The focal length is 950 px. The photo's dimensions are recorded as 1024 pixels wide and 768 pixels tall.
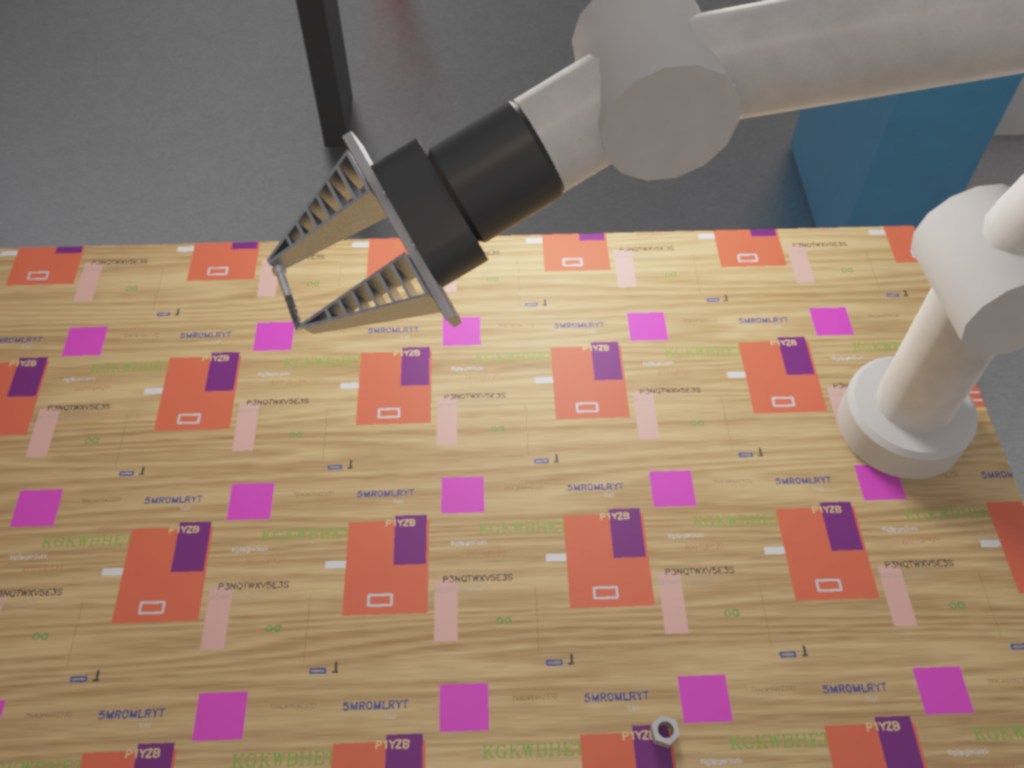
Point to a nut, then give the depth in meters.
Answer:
[668, 723], 0.605 meters

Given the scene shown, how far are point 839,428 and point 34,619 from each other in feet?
1.978

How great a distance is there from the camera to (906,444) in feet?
2.278

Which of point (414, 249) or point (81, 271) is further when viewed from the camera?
point (81, 271)

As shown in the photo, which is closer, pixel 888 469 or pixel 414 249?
pixel 414 249

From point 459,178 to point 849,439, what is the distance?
1.313 feet

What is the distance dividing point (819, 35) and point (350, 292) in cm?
26.7

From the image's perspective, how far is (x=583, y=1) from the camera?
8.727 feet

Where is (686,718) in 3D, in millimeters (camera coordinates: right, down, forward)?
(112, 215, 613)

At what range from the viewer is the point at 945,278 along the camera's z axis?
1.932ft

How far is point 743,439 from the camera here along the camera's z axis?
2.421ft

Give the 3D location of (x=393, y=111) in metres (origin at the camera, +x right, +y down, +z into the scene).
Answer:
(-0.296, -0.680, 2.377)

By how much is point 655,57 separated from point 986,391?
166.7 centimetres

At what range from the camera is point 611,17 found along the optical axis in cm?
49.1

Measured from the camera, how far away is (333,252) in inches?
33.61

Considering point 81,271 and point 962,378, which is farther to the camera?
point 81,271

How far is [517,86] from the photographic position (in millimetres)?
2437

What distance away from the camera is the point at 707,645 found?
64.1cm
